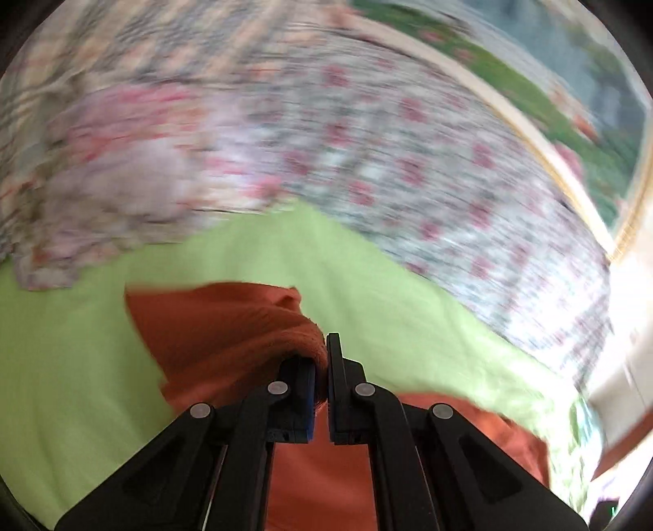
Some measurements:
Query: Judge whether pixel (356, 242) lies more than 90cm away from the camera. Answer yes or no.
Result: No.
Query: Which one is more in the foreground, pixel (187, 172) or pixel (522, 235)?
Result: Pixel (187, 172).
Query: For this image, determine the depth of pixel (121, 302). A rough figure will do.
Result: 24cm.
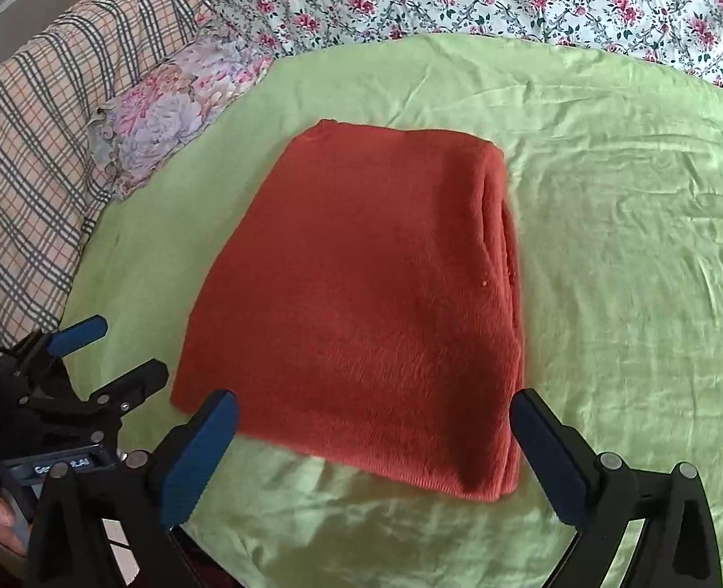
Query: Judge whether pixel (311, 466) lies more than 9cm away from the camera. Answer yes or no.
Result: Yes.
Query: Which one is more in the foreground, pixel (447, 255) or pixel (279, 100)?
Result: Pixel (447, 255).
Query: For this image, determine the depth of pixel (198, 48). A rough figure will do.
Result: 51cm.
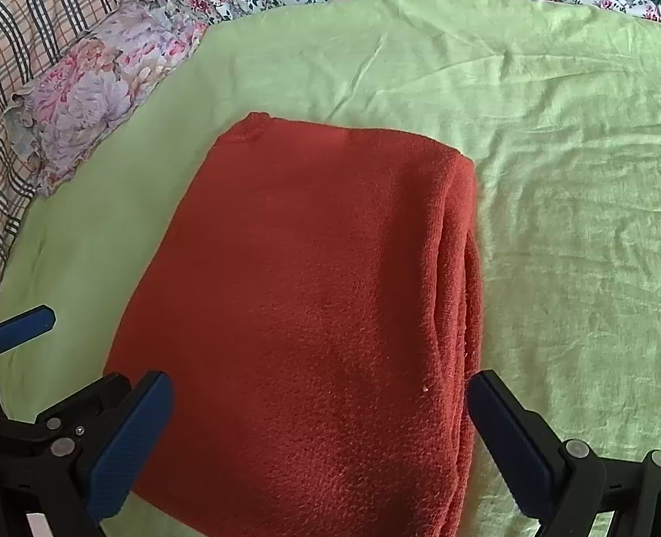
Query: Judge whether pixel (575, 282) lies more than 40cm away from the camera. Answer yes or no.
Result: No.
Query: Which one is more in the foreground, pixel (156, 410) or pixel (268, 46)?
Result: Pixel (156, 410).
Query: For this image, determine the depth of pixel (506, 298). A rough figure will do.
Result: 18cm.
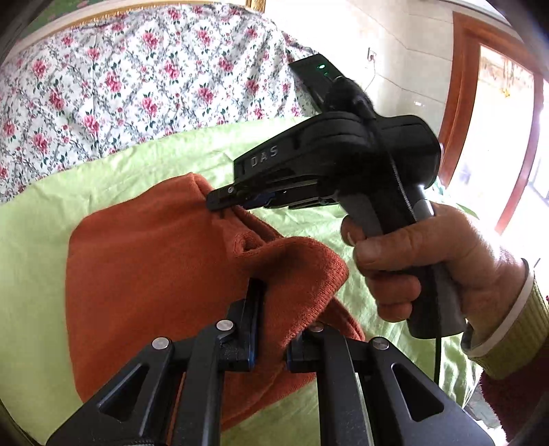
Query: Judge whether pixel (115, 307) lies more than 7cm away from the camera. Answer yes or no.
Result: Yes.
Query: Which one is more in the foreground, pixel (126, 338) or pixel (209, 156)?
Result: Pixel (126, 338).
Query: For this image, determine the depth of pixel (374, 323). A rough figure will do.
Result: 18cm.
